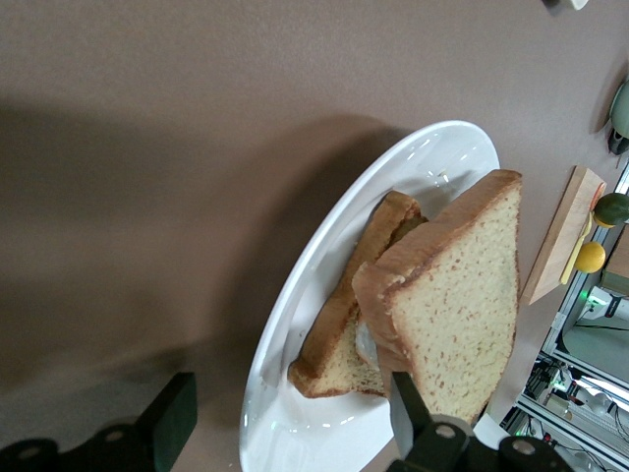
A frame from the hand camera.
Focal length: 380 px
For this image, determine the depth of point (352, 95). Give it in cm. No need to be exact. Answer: 17 centimeters
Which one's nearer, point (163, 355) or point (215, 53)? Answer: point (215, 53)
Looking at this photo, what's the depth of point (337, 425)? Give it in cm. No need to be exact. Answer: 23 centimeters
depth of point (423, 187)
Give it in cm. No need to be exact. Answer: 21 centimeters
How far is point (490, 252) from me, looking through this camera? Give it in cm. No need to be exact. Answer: 20 centimeters
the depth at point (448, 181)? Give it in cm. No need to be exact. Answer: 21 centimeters
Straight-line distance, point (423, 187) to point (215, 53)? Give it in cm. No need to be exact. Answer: 13 centimeters
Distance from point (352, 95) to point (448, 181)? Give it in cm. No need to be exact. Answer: 8 centimeters
